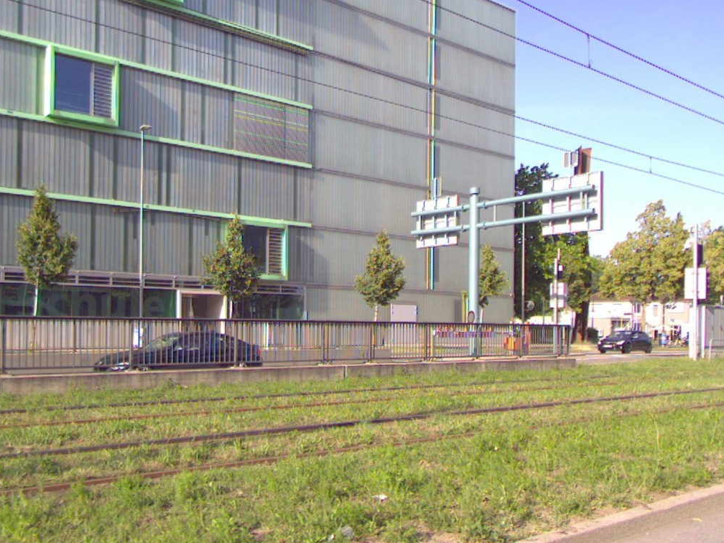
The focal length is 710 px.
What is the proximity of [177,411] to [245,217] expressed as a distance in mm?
32543

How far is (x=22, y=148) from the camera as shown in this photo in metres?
32.7

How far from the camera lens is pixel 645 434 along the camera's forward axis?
8.51m

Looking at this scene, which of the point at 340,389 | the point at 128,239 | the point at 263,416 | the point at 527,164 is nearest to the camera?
the point at 263,416

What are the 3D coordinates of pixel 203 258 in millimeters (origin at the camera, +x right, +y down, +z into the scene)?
(-7967, -665, 34839)

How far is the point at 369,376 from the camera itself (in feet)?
51.4

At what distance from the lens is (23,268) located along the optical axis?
28519 millimetres

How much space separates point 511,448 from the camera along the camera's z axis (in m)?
7.57

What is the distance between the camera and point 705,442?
313 inches

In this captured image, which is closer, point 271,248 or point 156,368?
point 156,368

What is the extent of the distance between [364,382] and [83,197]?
84.5ft

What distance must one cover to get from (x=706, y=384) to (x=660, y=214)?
160ft

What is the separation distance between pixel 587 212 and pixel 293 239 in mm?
19054

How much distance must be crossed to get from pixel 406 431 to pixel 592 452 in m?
2.20

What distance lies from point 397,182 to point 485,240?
7417 millimetres

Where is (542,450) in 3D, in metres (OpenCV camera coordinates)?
(1.73, 1.69, 7.19)

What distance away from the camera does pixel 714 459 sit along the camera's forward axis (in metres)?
6.88

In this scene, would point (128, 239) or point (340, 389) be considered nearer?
point (340, 389)

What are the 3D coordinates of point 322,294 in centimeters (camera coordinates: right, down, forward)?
(-262, 148, 4617)

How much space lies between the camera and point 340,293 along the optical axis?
47243 millimetres

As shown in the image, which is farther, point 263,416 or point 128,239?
point 128,239

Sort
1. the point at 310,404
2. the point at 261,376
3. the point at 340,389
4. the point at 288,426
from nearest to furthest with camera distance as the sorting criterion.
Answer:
the point at 288,426, the point at 310,404, the point at 340,389, the point at 261,376

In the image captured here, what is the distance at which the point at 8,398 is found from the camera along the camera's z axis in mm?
10108
